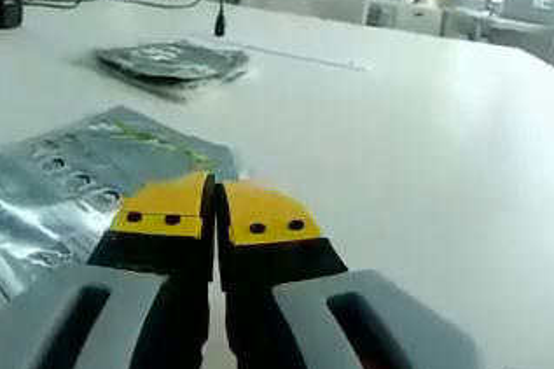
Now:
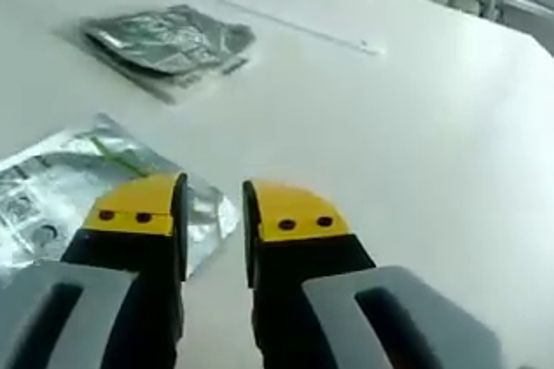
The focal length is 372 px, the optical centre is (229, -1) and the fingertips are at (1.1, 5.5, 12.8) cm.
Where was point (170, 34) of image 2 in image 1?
[174, 59]
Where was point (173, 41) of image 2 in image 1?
[178, 63]
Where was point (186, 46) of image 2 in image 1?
[189, 65]
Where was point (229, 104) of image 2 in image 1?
[234, 102]
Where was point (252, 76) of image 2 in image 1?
[251, 86]
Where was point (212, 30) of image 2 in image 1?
[210, 57]
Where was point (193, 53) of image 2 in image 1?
[196, 69]
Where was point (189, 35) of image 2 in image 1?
[191, 61]
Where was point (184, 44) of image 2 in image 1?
[188, 65]
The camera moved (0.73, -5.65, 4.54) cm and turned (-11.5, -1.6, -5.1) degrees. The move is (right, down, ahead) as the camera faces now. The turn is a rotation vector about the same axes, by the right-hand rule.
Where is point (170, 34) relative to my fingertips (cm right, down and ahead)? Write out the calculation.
Same point in image 1: (174, 59)
Lens distortion: small
Corrected for the turn = (174, 59) rotated by (11.5, 1.6, 5.1) degrees = (183, -21)
Shift in y = -21 - 34 = -55 px
Pixels from centre = -21 - (-1) = -20 px
Depth = (focal length * move down - pixels from centre * move ahead) / shift = (372 * (-5.65) - (-20) * 4.54) / (-55) = (-2101.8 - (-90.8)) / (-55) = -2011 / (-55) = 36.6 cm
Right of the camera = (x - centre x) * depth / focal length = (170 - 229) * 36.6 / 372 = -5.8 cm
Down from the camera = (y - centre y) * depth / focal length = (34 - (-1)) * 36.6 / 372 = 3.4 cm
From the fingertips = (right, down, depth) - fingertips = (-5.8, 3.4, 36.6) - (1.1, 5.5, 12.8) = (-6.9, -2.1, 23.8) cm
Would closing now pinch that exact spot? no
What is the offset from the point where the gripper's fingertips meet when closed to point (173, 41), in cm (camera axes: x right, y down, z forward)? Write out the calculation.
Same point in image 1: (178, 63)
Lens distortion: small
Corrected for the turn = (178, 63) rotated by (11.5, 1.6, 5.1) degrees = (187, -17)
Shift in y = -17 - 41 = -58 px
Pixels from centre = -17 - (-1) = -16 px
Depth = (focal length * move down - pixels from centre * move ahead) / shift = (372 * (-5.65) - (-16) * 4.54) / (-58) = (-2101.8 - (-72.64)) / (-58) = -2029.16 / (-58) = 35.0 cm
Right of the camera = (x - centre x) * depth / focal length = (173 - 229) * 35.0 / 372 = -5.3 cm
Down from the camera = (y - centre y) * depth / focal length = (41 - (-1)) * 35.0 / 372 = 4.0 cm
From the fingertips = (right, down, depth) - fingertips = (-5.3, 4.0, 35.0) - (1.1, 5.5, 12.8) = (-6.4, -1.5, 22.2) cm
Would closing now pinch that exact spot? no
